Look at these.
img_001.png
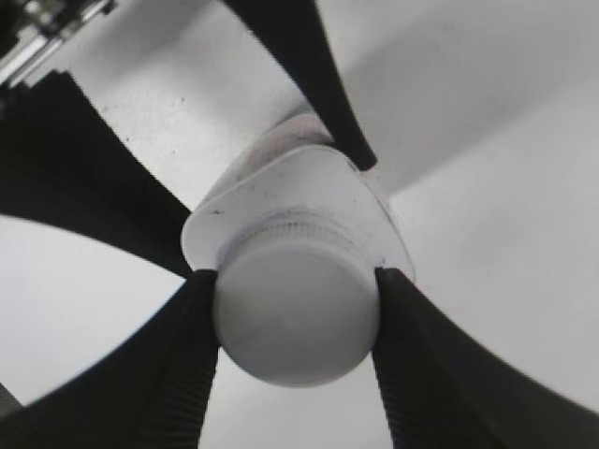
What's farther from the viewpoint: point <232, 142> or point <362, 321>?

point <232, 142>

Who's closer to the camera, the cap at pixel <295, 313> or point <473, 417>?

point <473, 417>

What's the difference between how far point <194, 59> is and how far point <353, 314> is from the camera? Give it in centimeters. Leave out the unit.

10.5

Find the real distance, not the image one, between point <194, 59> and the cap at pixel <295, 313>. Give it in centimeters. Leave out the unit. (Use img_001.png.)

14.5

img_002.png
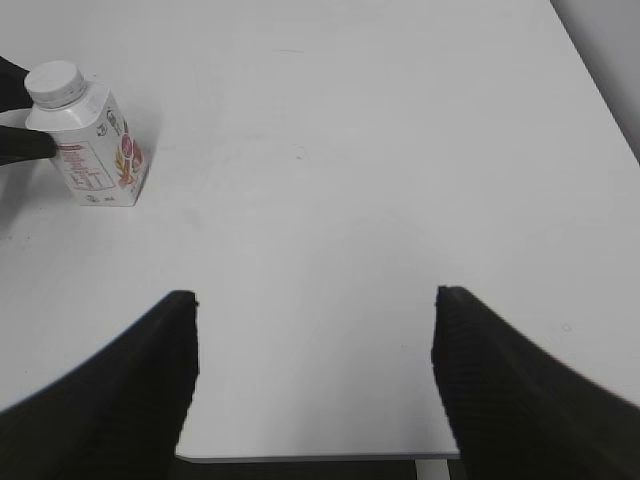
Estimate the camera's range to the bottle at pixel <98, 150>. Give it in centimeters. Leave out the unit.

39.6

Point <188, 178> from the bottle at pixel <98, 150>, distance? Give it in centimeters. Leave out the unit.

9.1

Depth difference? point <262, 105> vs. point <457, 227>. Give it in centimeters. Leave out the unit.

10.7

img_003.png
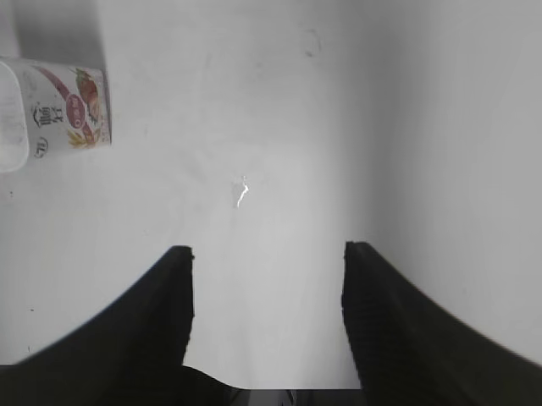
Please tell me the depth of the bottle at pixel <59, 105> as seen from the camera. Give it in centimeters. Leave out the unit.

24.1

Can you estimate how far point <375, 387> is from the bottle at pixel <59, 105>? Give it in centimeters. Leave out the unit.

22.7

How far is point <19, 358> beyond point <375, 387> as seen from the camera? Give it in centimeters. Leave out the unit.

27.1

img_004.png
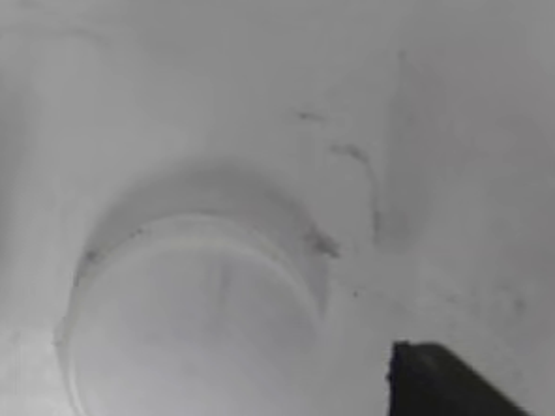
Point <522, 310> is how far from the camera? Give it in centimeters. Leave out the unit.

14.3

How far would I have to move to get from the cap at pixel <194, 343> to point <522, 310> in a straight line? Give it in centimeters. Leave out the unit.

4.9

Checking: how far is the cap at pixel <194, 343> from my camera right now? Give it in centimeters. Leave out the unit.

13.9

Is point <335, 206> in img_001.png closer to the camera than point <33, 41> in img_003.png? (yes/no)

yes

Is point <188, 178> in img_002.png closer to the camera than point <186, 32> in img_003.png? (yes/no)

no

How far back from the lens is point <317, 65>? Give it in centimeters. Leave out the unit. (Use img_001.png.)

10.4

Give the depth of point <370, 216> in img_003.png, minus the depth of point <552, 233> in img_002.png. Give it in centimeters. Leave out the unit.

-10.8

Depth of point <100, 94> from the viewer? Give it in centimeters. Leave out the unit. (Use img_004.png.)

12.8

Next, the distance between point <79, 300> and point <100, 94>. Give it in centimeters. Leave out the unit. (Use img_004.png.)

3.1

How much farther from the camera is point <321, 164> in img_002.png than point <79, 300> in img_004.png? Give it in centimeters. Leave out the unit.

33.8

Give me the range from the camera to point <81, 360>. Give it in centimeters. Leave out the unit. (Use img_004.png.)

13.8

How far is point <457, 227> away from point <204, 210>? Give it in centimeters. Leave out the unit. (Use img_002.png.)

22.5

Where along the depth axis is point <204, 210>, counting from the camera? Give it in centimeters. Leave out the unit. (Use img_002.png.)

44.4

